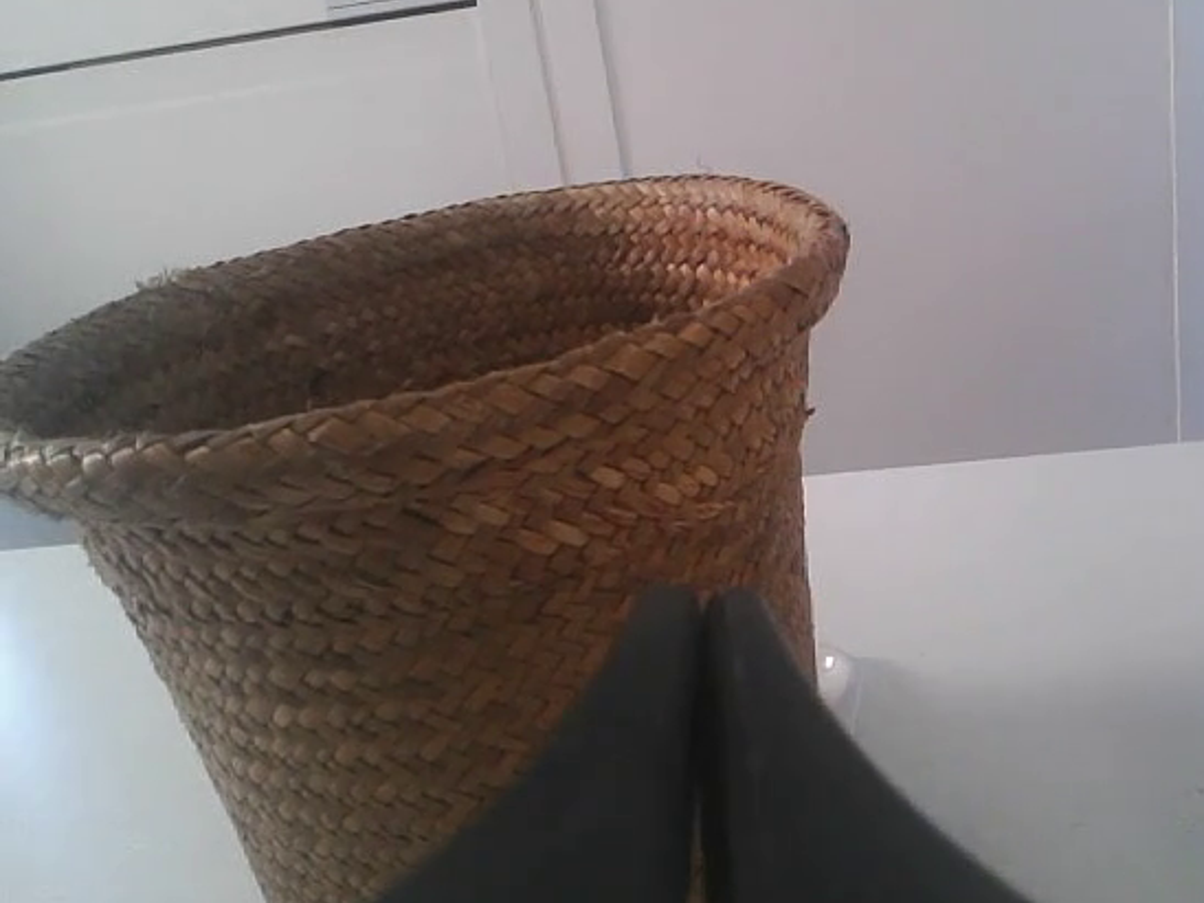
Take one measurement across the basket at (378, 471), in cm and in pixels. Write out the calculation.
Real size ≈ 21.1 cm
Edge pixels: (149, 651), (840, 276)
Size in pixels = √((840 - 149)² + (651 - 276)²) = 786 px
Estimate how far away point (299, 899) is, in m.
0.327
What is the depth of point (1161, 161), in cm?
106.4
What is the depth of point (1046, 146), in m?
1.071
